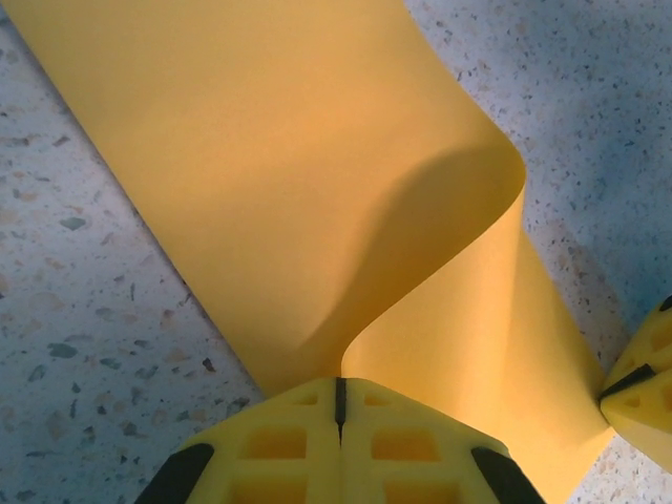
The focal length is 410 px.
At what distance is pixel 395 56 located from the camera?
0.116 m

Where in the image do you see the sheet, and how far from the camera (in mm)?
(316, 156), 104 mm

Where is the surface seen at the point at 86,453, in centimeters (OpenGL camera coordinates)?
(-5.1, -4.2, -8.3)

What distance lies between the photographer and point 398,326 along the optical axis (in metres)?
0.101

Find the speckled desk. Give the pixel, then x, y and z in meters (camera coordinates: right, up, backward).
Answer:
[84,315], at (-0.053, -0.013, -0.085)

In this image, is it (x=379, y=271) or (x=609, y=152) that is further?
(x=609, y=152)

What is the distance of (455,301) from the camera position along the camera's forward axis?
0.104 metres

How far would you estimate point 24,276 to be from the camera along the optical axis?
0.269ft

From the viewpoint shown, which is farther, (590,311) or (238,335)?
(590,311)

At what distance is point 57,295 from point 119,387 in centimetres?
2.3

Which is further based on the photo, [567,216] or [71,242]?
[567,216]

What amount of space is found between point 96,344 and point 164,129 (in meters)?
0.049

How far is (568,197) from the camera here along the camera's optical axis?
14.1cm

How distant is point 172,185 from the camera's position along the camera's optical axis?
0.299ft

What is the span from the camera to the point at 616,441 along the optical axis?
140mm

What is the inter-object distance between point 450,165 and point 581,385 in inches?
3.35

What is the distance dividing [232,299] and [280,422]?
0.034 m

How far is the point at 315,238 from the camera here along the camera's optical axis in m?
0.102

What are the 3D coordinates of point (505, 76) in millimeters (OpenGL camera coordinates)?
(56, 58, -135)
